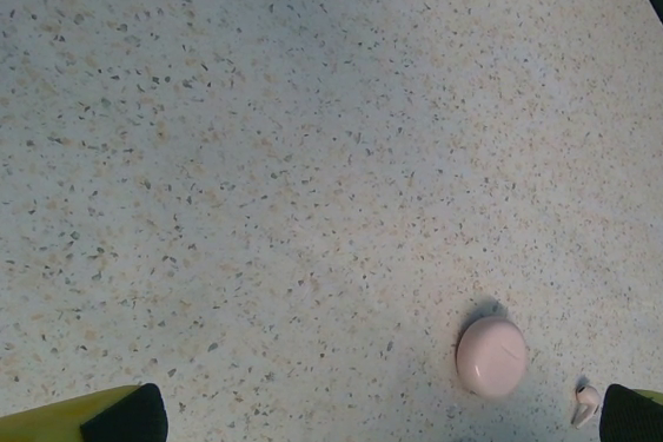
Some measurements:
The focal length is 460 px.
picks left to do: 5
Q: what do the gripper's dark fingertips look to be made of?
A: They look like black rubber or a similar soft material.
Q: please estimate depth for the pink earbud seen at (585, 404)
A: 0.347 meters
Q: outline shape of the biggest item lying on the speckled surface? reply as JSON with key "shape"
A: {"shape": "rounded"}
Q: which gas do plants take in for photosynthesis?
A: carbon dioxide
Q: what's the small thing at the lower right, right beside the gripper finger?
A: a wireless earbud
Q: How far away from the viewer does the pink case seen at (490, 357) sit?
A: 0.267 meters
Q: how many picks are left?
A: 5 picks
Q: the pink case seen at (490, 357), width
A: 0.048 meters
